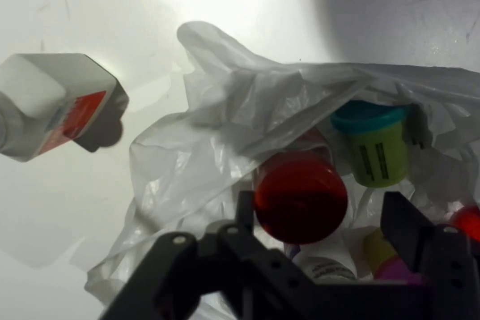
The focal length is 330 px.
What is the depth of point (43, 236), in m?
0.287
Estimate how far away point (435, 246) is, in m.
0.107
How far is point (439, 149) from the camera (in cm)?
19.6
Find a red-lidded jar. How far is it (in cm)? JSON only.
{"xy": [301, 199], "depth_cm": 14.6}
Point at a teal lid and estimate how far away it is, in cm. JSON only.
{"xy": [370, 120], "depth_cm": 20.0}
